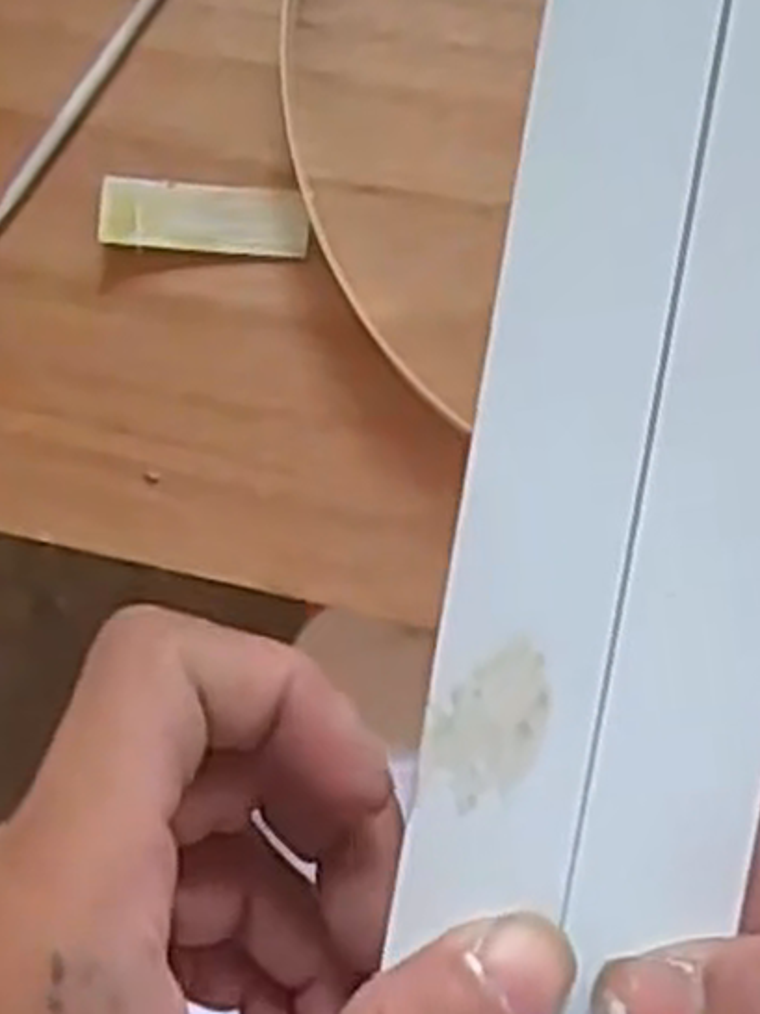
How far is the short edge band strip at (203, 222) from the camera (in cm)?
50.9
